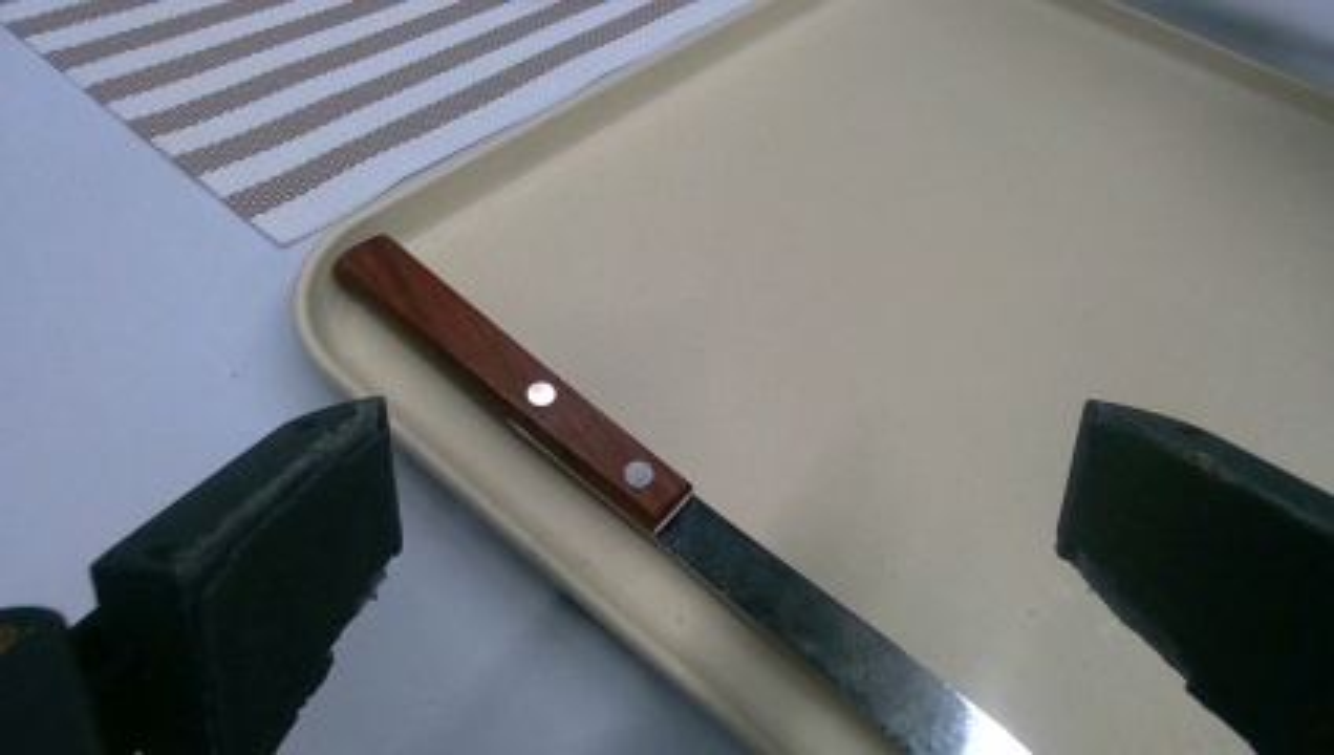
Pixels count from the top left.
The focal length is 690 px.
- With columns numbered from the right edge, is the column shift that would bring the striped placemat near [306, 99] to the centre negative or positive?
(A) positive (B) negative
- B
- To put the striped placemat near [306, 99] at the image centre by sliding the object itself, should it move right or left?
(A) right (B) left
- A
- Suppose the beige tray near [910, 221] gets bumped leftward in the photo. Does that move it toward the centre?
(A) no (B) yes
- B
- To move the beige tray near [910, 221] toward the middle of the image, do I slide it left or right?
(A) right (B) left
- B
